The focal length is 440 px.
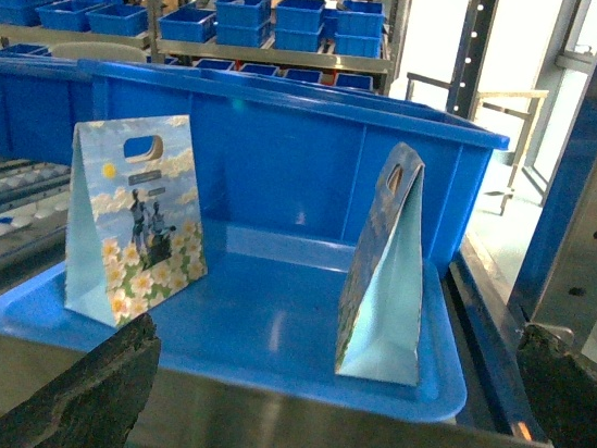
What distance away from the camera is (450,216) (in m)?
0.469

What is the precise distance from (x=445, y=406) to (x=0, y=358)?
0.276 metres

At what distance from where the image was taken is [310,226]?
49.4cm

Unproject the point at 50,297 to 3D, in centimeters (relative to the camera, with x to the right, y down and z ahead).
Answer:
(-19.6, 5.8, 34.3)

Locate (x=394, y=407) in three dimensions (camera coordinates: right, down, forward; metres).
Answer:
(0.056, 0.107, 0.251)

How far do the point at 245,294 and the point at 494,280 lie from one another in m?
0.261

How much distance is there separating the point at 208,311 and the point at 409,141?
0.259m

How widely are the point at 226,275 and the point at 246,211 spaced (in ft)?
0.298

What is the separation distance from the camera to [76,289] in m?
0.336

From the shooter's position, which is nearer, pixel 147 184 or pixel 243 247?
pixel 147 184

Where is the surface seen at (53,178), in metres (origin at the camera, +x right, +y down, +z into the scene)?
(-0.424, -0.078, 0.758)

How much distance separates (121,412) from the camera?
0.271 ft

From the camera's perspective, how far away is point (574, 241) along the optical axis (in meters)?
0.311

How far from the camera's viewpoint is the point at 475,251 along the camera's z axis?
20.03 inches

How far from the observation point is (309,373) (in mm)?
314

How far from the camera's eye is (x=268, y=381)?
0.261 m

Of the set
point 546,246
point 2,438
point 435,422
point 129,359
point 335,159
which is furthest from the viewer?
point 335,159

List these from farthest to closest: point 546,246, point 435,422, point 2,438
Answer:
point 546,246 → point 435,422 → point 2,438

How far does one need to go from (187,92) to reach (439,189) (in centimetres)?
28.5

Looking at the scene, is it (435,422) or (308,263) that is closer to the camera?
(435,422)

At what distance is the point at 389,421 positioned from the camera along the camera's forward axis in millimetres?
246

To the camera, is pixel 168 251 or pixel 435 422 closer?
pixel 435 422

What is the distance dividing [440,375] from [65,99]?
29.37 inches
